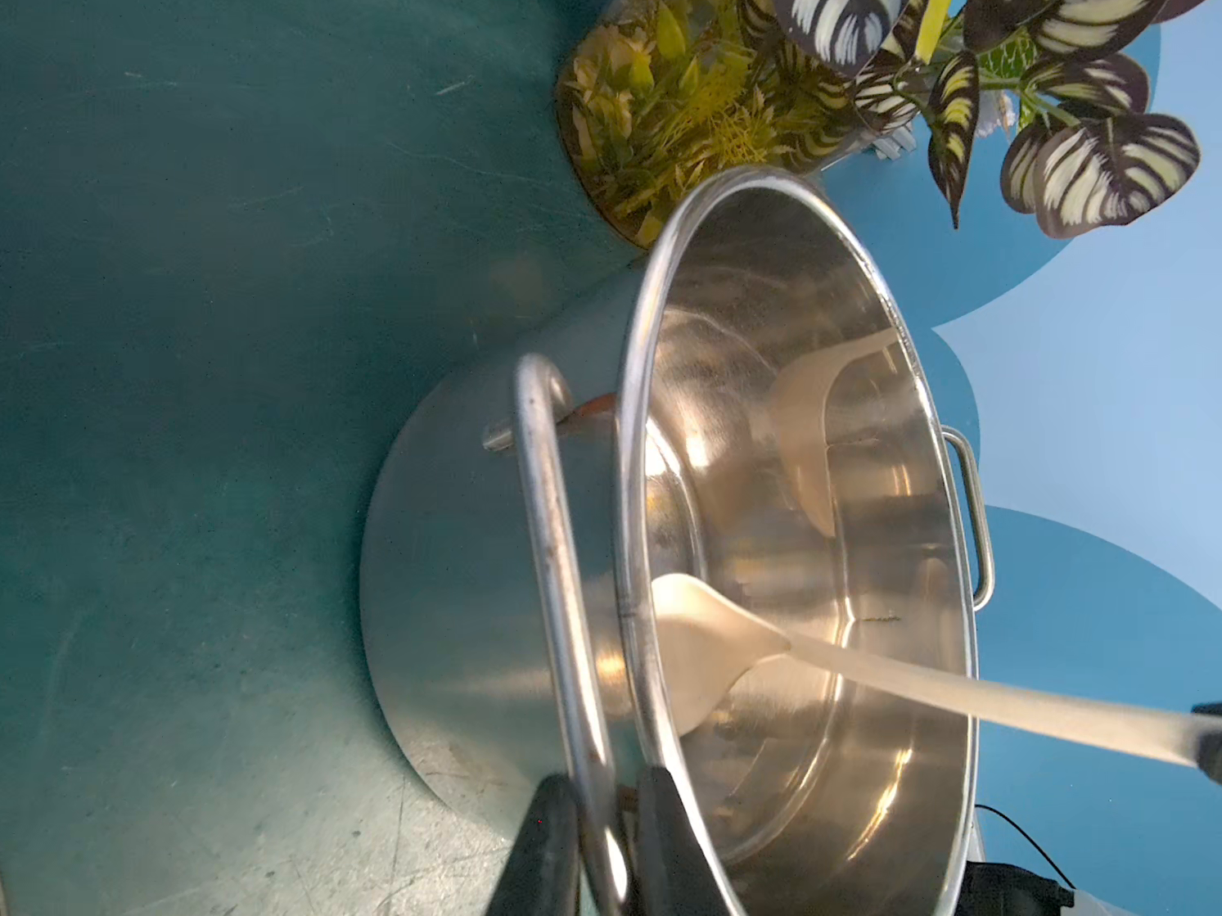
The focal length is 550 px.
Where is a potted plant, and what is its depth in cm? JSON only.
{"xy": [1005, 38], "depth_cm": 21.7}
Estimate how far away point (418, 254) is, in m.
0.271
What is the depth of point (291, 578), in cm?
21.3
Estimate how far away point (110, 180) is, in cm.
19.2
